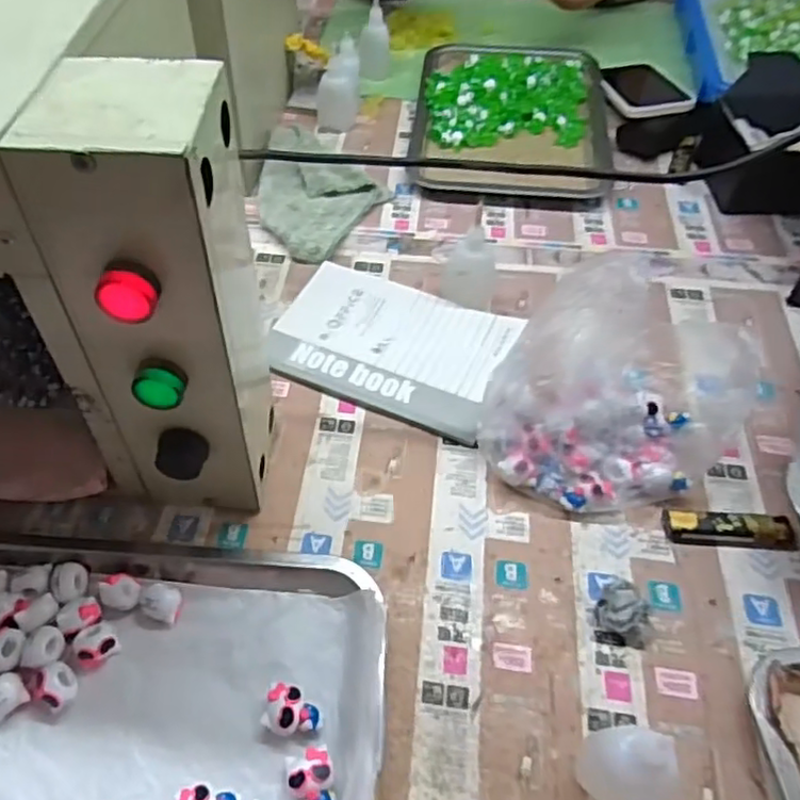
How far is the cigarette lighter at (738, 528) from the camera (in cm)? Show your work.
Edge pixels: (662, 526), (797, 534)
Real size: about 9.2 cm
Size in the image = sqrt((797 - 662)^2 + (534 - 526)^2) = 135 px
Focal length: about 690 px
Depth = focal length * real size / size in the image = 690 * 9.2 / 135 = 47.0 cm
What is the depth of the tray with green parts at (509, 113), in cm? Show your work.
Edge pixels: (407, 148), (613, 149)
Real size: about 23.9 cm
Size in the image = sqrt((613 - 407)^2 + (149 - 148)^2) = 206 px
Depth = focal length * real size / size in the image = 690 * 23.9 / 206 = 80.1 cm
